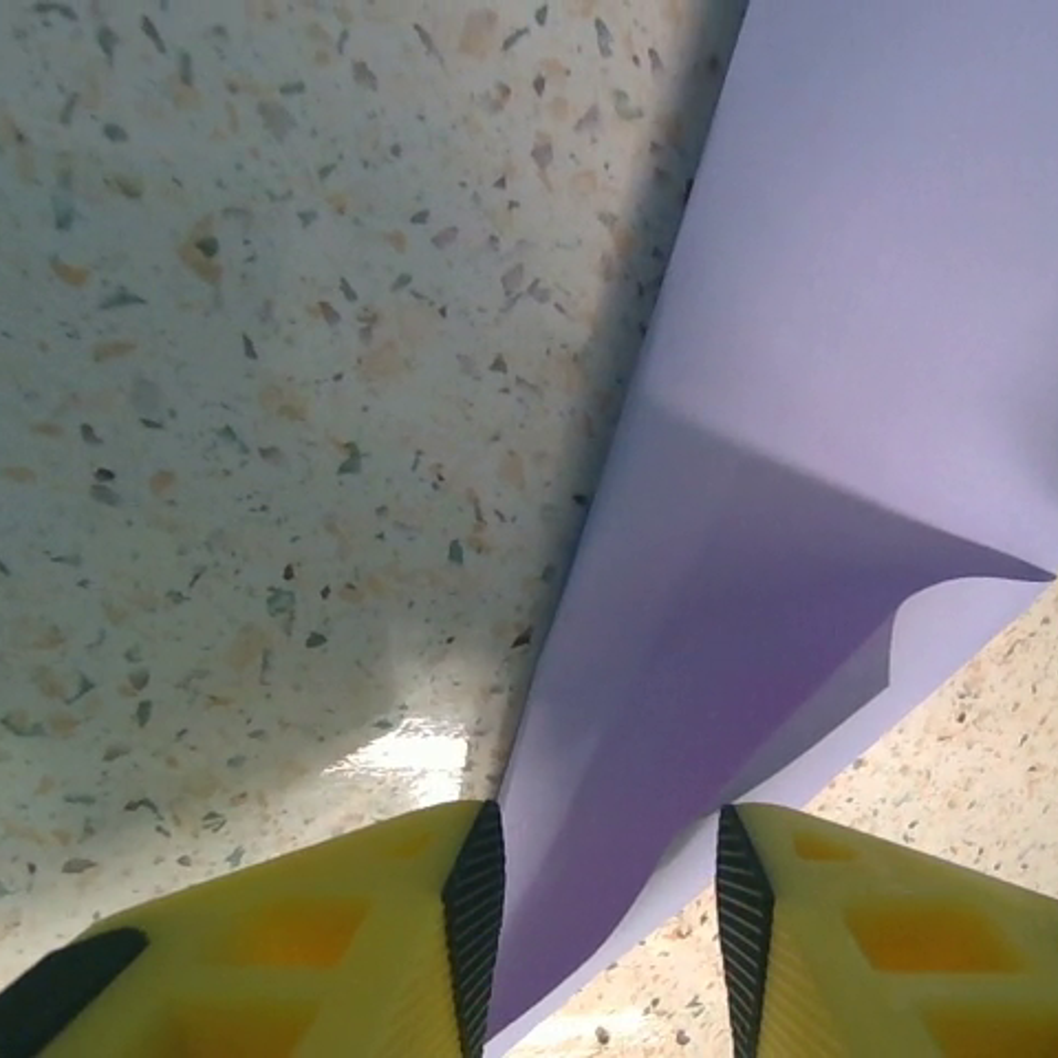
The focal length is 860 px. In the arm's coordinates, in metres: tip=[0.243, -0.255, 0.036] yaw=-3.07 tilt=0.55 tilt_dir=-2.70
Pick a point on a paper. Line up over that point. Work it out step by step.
Paper: at (929, 289)
Going straight down, the gripper lands at: (517, 741)
Offset right in the image ≈ 0.066 m
Offset up in the image ≈ 0.057 m
Image right, in the arm's axes = (cos(yaw), sin(yaw)) = (cos(-3.07), sin(-3.07)) = (-0.997, -0.072)
Image up, in the arm's axes = (-sin(yaw), cos(yaw)) = (0.072, -0.997)
Move = offset right · image right + offset up · image up = 0.066 · (-0.997, -0.072) + 0.057 · (0.072, -0.997) = (-0.062, -0.062) m
Target = tip + move = (0.243, -0.255) + (-0.062, -0.062) = (0.181, -0.317) m
Length of the move = √((-0.062)² + (-0.062)²) = 0.088 m
Already lined up (within 0.02 m)? 0.088 ≥ 0.02, so no
